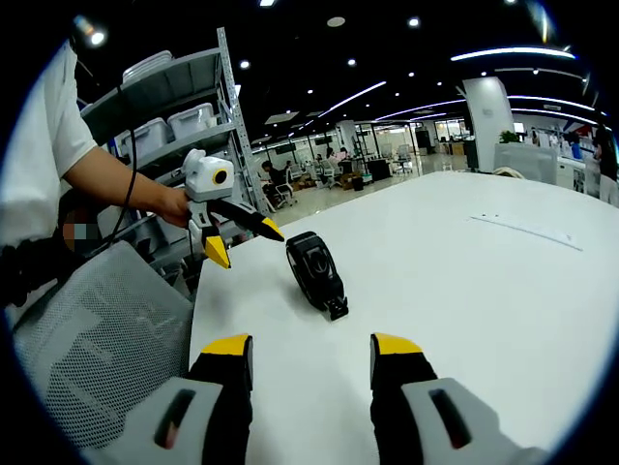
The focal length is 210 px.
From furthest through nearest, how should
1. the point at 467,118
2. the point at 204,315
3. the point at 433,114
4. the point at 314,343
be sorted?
1. the point at 433,114
2. the point at 467,118
3. the point at 204,315
4. the point at 314,343

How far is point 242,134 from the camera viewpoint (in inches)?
35.36

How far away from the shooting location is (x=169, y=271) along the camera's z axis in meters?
1.41

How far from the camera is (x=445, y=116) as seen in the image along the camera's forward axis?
429.8cm

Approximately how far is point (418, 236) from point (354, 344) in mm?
254

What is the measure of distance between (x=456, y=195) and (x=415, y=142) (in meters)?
5.63

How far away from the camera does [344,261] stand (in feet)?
1.14

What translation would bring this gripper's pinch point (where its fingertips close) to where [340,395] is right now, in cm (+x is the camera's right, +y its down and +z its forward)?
(2.0, 6.8, 1.0)

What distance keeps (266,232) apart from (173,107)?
1664 millimetres

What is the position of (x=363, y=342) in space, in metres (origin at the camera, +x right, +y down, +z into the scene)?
(0.051, 0.102, 0.184)

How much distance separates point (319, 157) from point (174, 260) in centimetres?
492.2

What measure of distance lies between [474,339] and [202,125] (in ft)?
4.56

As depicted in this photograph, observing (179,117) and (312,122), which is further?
(312,122)

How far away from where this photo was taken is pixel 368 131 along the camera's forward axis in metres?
5.01

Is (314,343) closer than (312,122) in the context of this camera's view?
Yes

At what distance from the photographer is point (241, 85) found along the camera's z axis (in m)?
2.61

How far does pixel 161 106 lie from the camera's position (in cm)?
100.7

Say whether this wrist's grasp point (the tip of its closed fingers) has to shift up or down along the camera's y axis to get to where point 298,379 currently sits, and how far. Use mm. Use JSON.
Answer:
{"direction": "down", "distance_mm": 68}

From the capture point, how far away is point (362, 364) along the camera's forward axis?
16.0cm

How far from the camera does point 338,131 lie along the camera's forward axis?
513.5 centimetres

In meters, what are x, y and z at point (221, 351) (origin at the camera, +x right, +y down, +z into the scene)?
(-0.043, 0.053, 0.082)

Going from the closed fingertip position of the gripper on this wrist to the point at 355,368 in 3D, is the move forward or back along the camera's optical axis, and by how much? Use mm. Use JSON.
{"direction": "forward", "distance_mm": 32}

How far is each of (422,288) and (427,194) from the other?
477mm

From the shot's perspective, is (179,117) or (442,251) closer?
(442,251)

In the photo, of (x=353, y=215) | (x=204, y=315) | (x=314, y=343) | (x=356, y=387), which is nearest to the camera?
(x=356, y=387)

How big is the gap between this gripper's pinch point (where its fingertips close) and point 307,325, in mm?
112

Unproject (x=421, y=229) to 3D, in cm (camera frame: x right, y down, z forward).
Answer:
(22.1, -2.4, 37.5)
